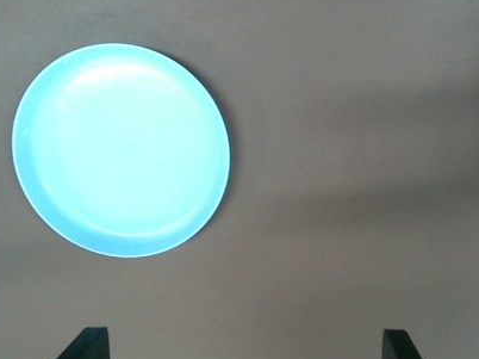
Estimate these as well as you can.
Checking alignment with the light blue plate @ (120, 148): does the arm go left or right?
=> left
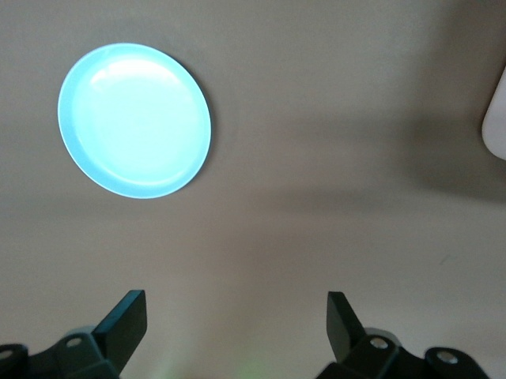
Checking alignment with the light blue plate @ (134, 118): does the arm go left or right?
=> left
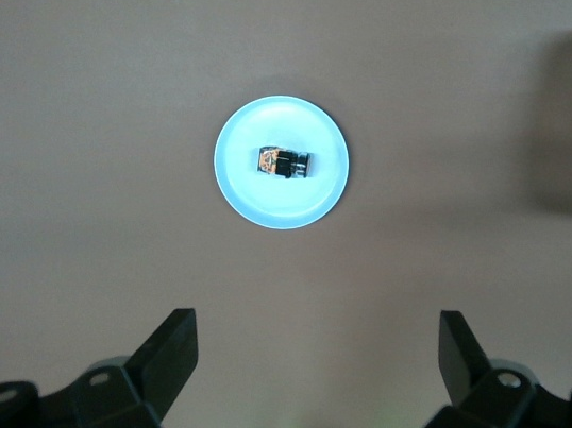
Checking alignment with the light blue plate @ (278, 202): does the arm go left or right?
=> left
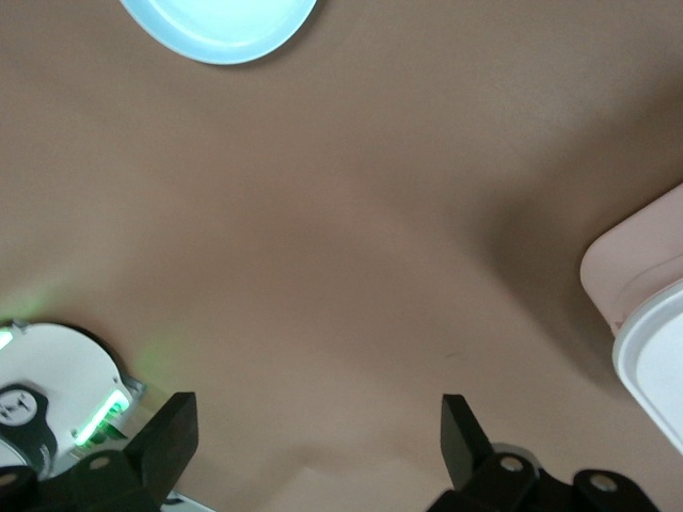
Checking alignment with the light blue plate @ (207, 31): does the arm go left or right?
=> left
